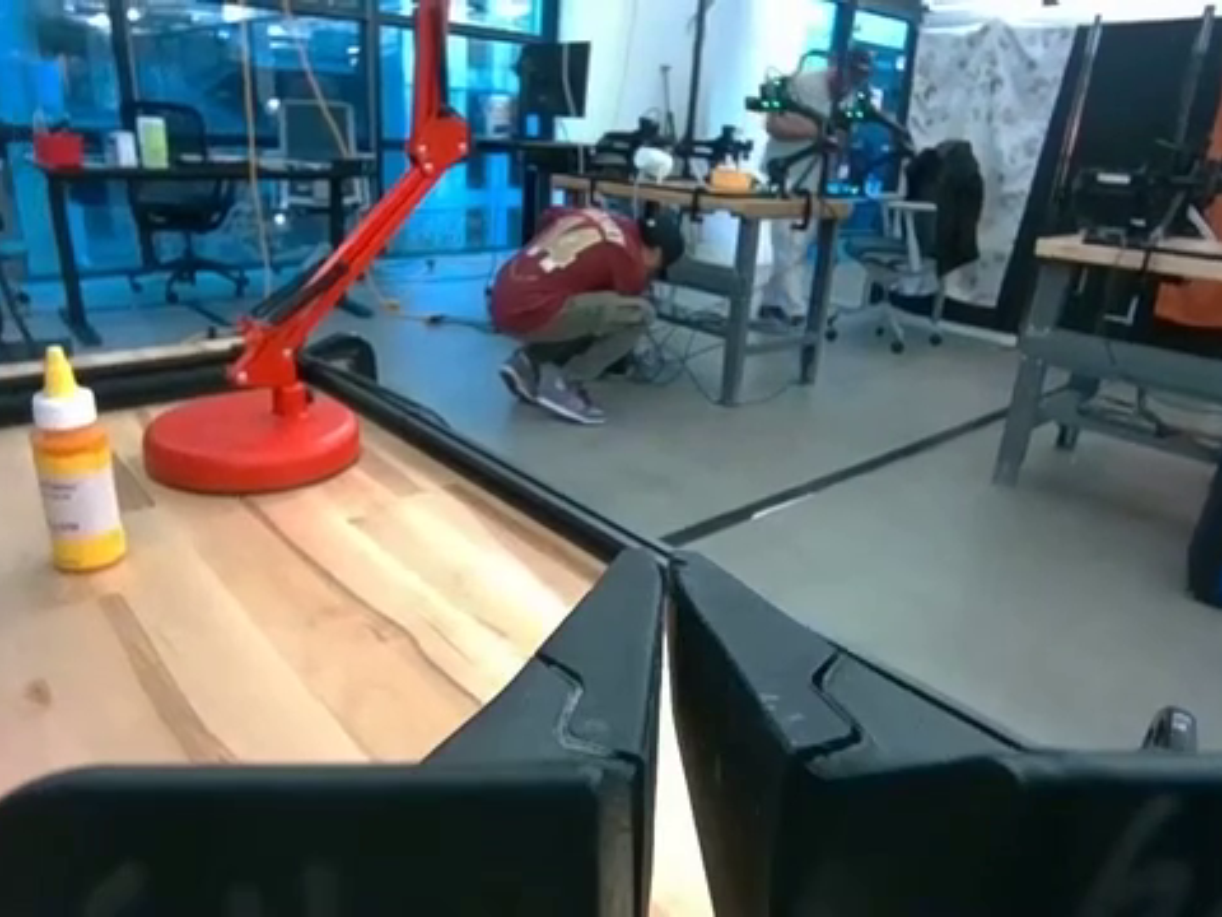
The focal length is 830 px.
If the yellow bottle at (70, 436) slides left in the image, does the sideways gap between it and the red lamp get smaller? no
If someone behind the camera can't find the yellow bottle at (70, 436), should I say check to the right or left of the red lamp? left
